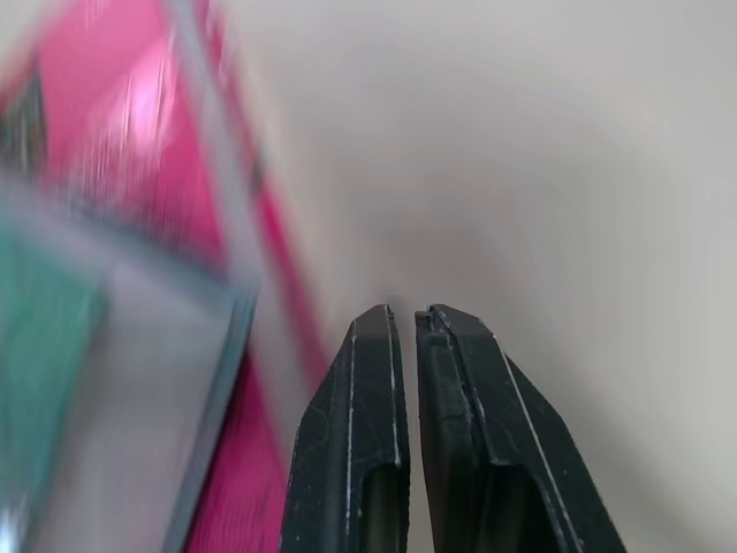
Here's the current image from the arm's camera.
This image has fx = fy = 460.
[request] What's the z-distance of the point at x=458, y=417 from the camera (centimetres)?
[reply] 6.3 cm
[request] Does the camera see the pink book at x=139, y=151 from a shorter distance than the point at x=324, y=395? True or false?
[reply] false
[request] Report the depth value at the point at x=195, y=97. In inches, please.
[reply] 5.8 in
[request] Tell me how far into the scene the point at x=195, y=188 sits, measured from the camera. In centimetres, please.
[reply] 13.7 cm
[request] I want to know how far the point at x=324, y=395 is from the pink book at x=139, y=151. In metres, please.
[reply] 0.124 m
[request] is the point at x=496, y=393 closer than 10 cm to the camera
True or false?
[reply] true
